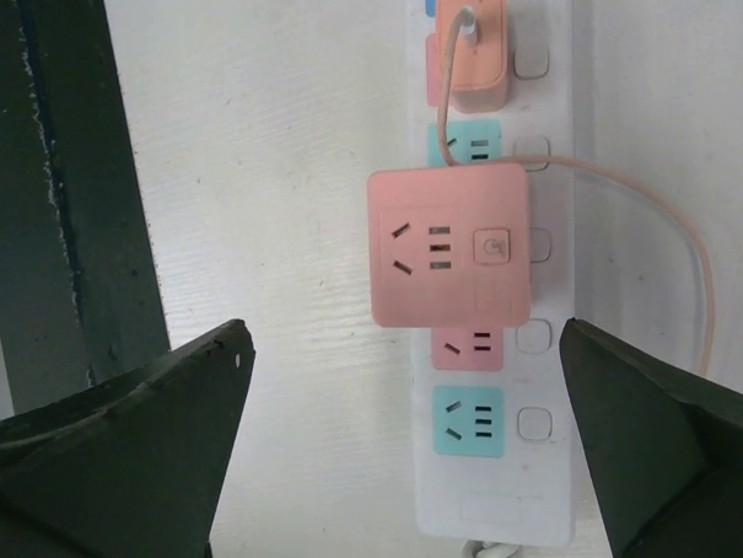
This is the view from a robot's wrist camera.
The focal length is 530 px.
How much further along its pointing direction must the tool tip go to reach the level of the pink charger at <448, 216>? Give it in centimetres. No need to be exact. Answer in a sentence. The forward distance from the fingertips along the tool axis to the pink charger at <448, 216> is 5 cm.
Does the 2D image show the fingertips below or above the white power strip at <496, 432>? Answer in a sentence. In the 2D image, the fingertips are above the white power strip at <496, 432>.
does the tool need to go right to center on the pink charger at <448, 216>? Yes
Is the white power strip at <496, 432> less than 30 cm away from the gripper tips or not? Yes
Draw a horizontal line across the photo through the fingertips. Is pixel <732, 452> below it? Yes.
